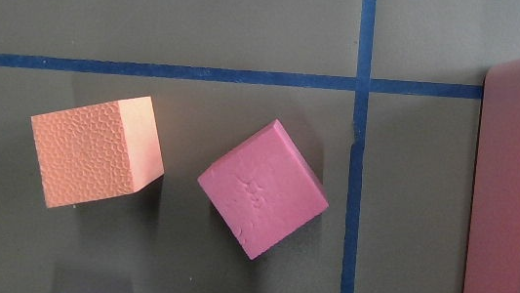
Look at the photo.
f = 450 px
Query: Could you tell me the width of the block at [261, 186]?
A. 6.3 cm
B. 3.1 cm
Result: A
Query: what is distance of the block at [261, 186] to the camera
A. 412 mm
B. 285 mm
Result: B
